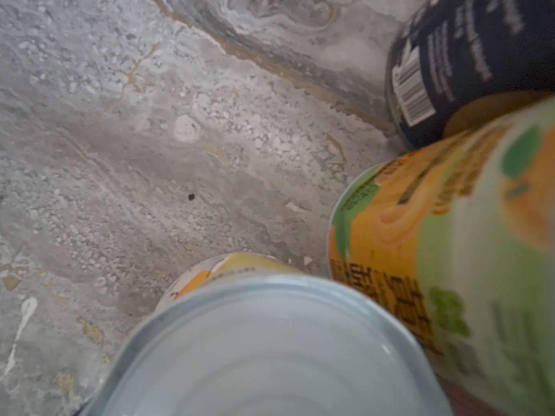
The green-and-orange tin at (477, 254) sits 7.8cm from the gripper's fingertips.
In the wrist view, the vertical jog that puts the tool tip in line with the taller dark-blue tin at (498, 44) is 9.7cm up.
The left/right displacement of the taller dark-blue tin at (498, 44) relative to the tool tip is 6.7cm right.
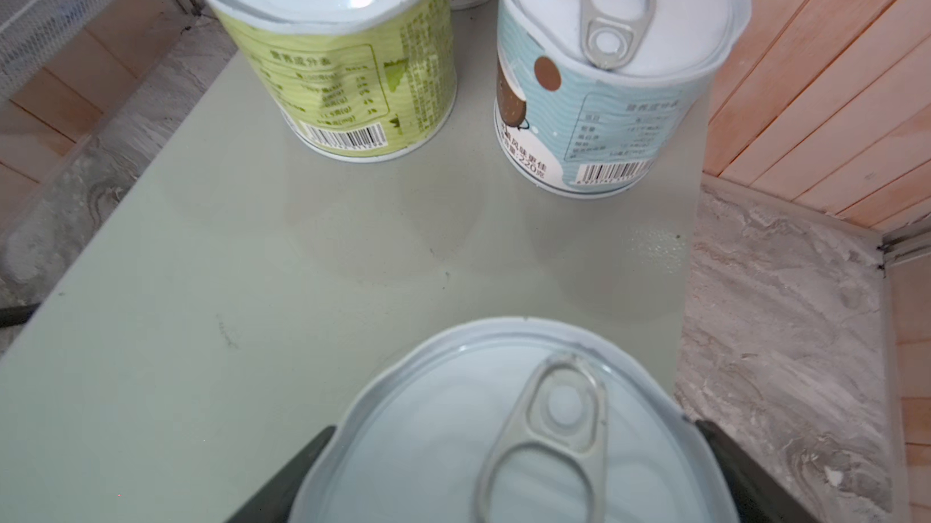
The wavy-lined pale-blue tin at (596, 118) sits 8.8cm from the gripper's fingertips.
